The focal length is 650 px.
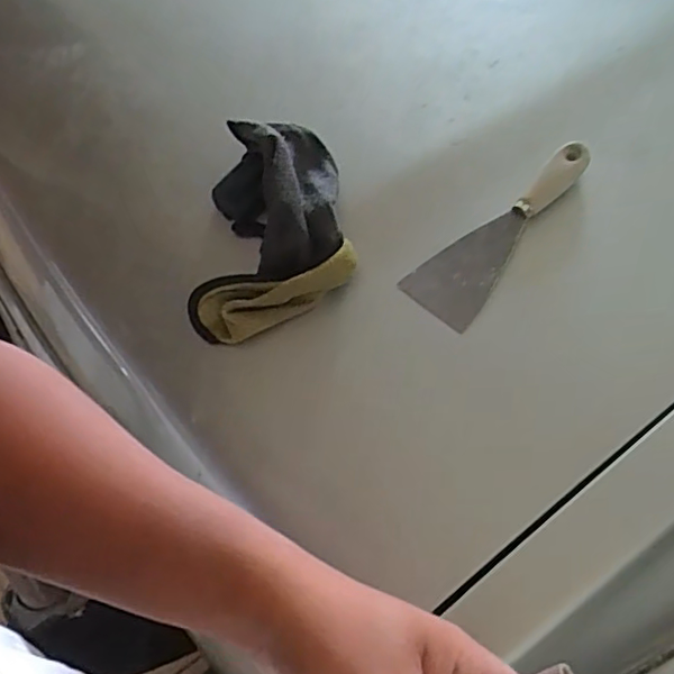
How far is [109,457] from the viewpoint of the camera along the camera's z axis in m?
0.309

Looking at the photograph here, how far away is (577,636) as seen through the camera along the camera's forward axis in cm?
44.8

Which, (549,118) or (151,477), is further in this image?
(549,118)

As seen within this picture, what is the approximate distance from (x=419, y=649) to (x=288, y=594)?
0.060m

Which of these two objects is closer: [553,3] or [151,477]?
[151,477]

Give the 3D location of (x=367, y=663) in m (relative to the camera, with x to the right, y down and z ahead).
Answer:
(0.012, 0.132, 0.263)

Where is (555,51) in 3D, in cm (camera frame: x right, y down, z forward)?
(21.2, -27.8, 63.2)

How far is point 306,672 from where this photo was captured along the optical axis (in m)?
0.269

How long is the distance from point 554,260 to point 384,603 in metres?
0.339

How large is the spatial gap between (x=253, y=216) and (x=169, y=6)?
565 mm

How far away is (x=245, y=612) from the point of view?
0.932ft

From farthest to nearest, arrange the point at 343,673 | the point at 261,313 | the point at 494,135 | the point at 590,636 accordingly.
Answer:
the point at 494,135 > the point at 261,313 > the point at 590,636 > the point at 343,673

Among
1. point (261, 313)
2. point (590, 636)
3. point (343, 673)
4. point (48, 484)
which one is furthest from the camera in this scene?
point (261, 313)

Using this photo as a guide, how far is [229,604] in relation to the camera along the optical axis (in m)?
0.286

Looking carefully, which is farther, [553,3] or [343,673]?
[553,3]

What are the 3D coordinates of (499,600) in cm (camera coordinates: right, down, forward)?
(10.8, 17.6, 43.4)

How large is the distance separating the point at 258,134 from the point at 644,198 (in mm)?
329

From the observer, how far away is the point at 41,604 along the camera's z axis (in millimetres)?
745

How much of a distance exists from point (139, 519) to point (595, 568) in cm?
30.1

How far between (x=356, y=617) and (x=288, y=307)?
0.316 meters

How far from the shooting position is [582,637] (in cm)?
45.4

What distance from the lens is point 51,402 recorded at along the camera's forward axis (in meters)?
0.316

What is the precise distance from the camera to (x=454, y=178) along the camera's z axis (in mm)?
594
